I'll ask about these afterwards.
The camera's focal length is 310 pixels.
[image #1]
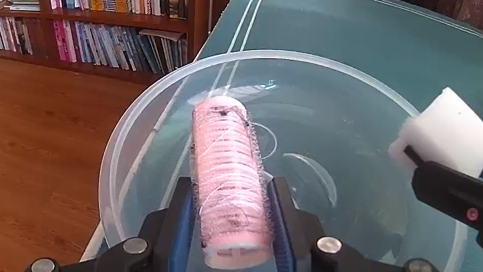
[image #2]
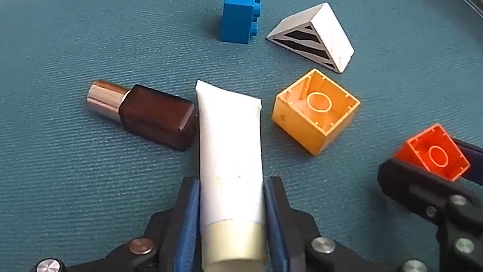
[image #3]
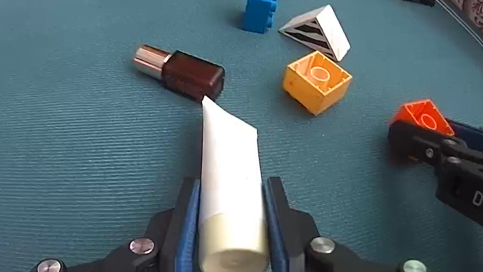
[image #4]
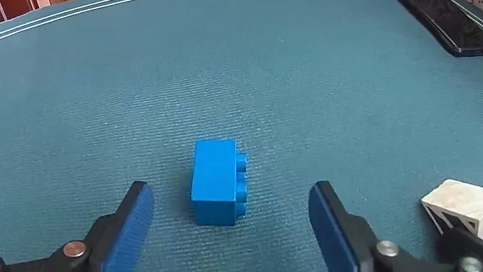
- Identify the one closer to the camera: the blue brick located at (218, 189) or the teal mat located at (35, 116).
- The blue brick
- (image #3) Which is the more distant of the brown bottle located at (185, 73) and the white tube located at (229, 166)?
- The brown bottle
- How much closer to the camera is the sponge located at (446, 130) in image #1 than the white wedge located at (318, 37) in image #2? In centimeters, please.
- 6.3 cm
